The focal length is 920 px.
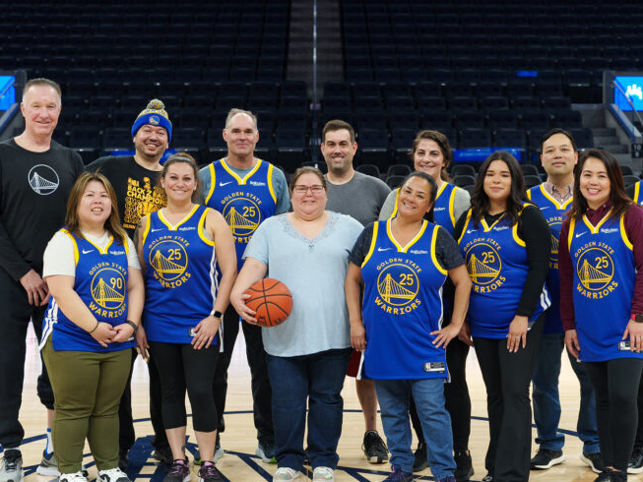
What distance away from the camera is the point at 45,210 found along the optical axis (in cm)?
400

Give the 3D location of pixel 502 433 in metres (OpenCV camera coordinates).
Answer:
(0.75, 0.79, 3.78)

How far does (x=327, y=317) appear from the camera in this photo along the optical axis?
13.0 ft

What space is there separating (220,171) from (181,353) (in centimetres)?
94

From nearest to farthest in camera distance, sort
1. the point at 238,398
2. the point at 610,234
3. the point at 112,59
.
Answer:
the point at 610,234 < the point at 238,398 < the point at 112,59

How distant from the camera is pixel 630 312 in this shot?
3663mm

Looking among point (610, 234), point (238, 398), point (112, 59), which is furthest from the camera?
point (112, 59)

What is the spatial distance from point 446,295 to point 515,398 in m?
0.54

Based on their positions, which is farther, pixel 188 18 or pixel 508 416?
pixel 188 18

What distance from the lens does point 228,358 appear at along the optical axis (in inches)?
172

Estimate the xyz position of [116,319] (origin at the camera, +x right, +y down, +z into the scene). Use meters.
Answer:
(-0.85, 0.32, 3.79)

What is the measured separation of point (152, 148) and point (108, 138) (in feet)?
26.0

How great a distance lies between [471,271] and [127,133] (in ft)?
28.7

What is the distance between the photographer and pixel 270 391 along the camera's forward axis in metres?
4.49

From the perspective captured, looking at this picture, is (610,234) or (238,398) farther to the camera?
(238,398)

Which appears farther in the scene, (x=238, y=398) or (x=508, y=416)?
(x=238, y=398)

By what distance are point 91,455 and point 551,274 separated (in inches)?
92.8

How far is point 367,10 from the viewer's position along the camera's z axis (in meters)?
17.6

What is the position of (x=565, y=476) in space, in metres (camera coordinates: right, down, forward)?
(1.11, 1.07, 4.15)

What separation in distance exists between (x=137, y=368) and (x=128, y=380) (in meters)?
2.97

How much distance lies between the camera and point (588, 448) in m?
4.29

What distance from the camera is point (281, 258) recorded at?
4.00 metres

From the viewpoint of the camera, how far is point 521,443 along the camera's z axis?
376 centimetres
